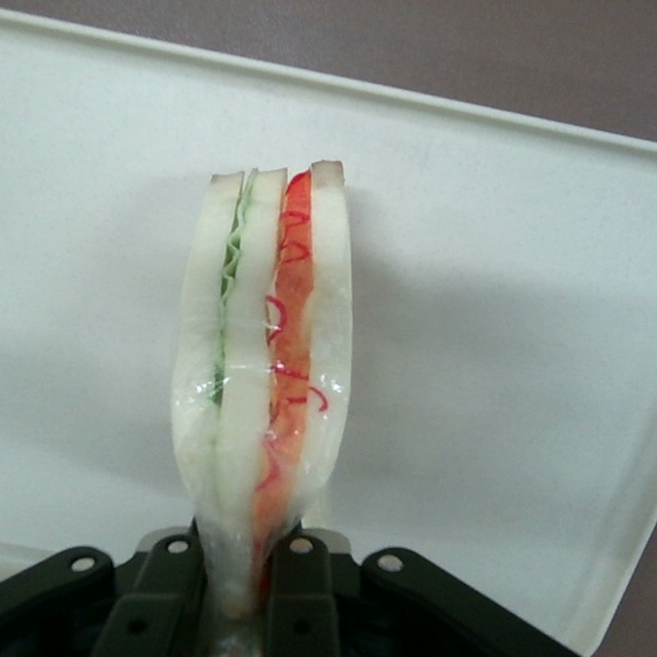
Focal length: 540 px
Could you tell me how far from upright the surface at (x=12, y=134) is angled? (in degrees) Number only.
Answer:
89
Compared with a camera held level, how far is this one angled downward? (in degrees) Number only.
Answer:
74
